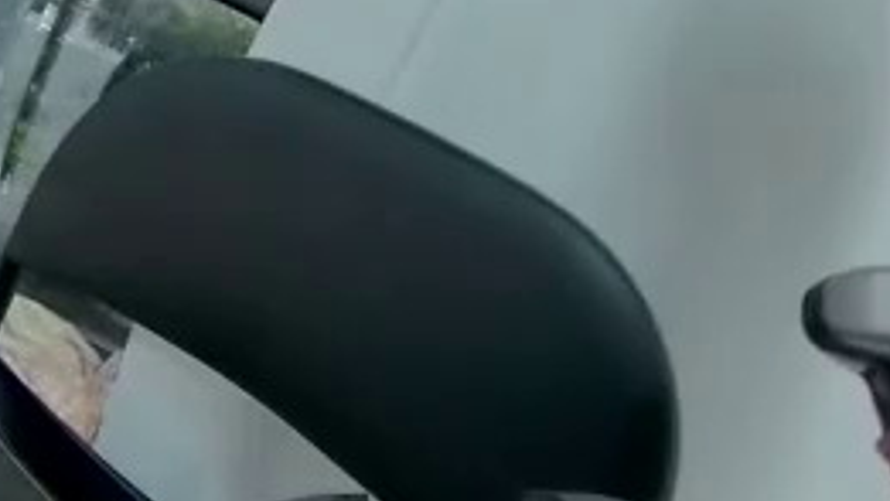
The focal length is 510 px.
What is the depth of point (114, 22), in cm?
59.0
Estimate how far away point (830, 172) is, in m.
0.389
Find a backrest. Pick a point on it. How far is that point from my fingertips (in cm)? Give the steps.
Where the fingertips would meet: pixel (483, 473), depth ≈ 11.0 cm
Backrest: pixel (383, 287), depth ≈ 26.8 cm
Forward = object depth - fingertip depth = 26.8 - 11.0 = 15.8 cm
Right of the fingertips ≈ -4.2 cm
Down from the fingertips ≈ -2.7 cm
Distance = sqrt(forward^2 + right^2 + down^2) = sqrt(15.8^2 + (-4.2)^2 + (-2.7)^2) = 16.6 cm
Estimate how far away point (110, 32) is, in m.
0.597
